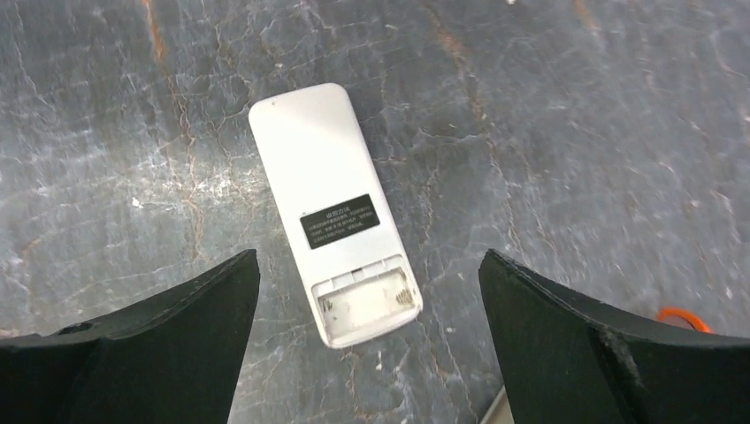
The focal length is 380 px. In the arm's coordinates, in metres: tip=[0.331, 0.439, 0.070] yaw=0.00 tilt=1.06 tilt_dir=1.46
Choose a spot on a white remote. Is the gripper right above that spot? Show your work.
White remote: pixel (340, 225)
Going straight down, the gripper lands at: (354, 260)
Error right in the image ≈ -0.008 m
Error up in the image ≈ 0.017 m
Image right, in the arm's axes = (cos(yaw), sin(yaw)) = (cos(0.00), sin(0.00)) = (1.000, 0.000)
Image up, in the arm's axes = (-sin(yaw), cos(yaw)) = (0.000, 1.000)
Move = error right * image right + error up * image up = -0.008 * (1.000, 0.000) + 0.017 * (0.000, 1.000) = (-0.008, 0.017) m
Goal = tip + move = (0.331, 0.439) + (-0.008, 0.017) = (0.323, 0.456) m
Distance to move = sqrt((-0.008)^2 + 0.017^2) = 0.019 m
Lined up (within 0.02 m)? 0.019 < 0.02, so yes
